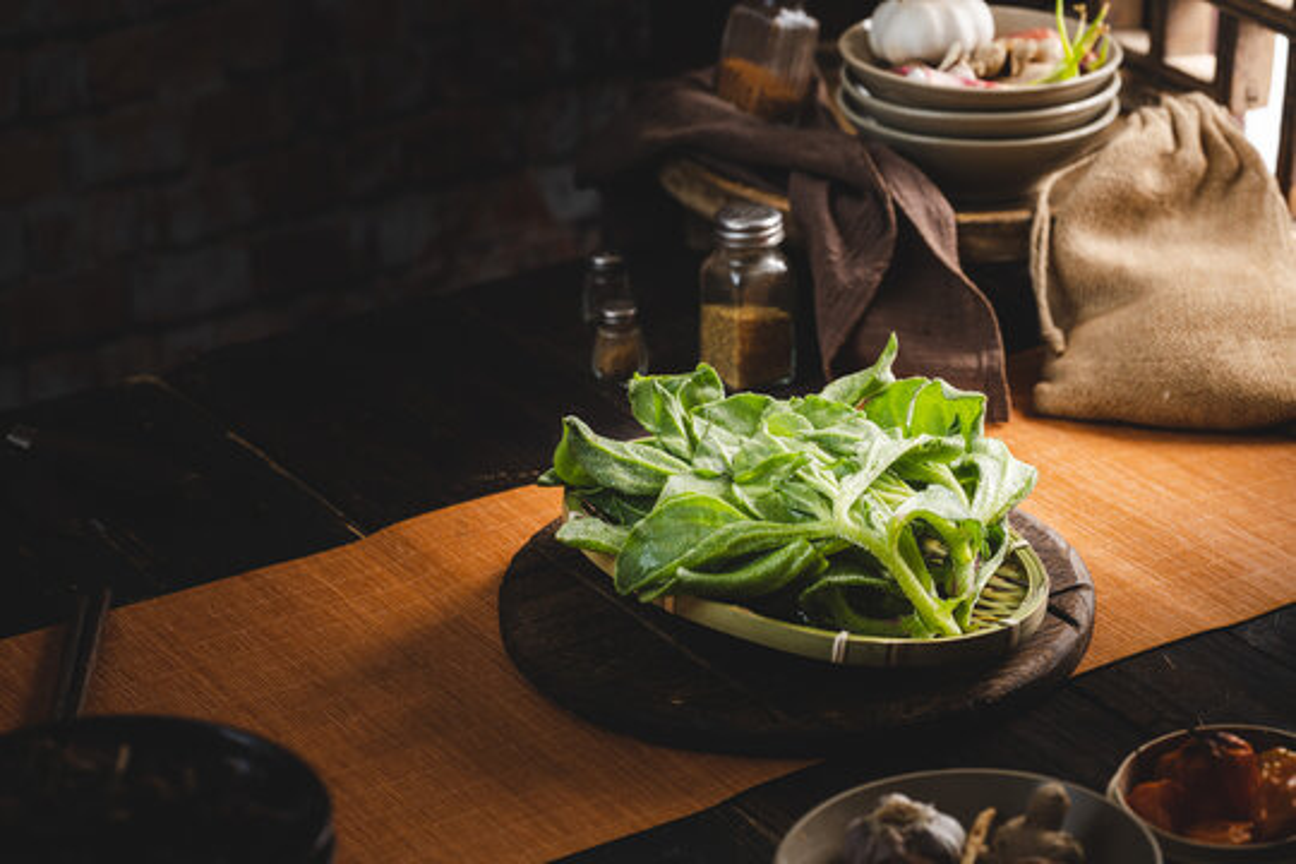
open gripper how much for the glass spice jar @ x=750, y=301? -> 0.05 metres
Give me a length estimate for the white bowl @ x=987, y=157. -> 0.15 metres
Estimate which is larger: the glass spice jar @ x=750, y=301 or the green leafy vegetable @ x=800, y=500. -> the green leafy vegetable
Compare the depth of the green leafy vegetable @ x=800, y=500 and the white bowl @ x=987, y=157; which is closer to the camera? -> the green leafy vegetable
